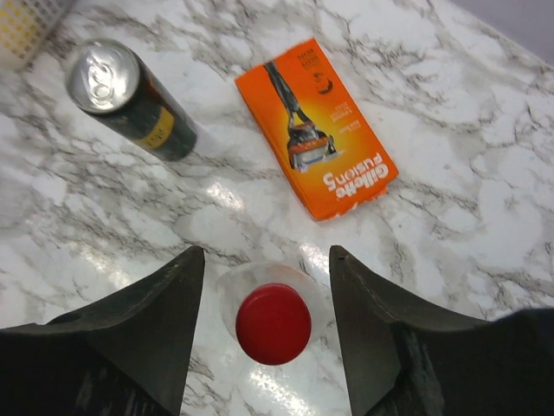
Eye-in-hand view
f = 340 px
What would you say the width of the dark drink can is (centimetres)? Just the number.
5.1

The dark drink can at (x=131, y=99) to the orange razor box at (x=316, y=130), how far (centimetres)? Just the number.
18.7

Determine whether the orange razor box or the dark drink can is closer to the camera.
dark drink can

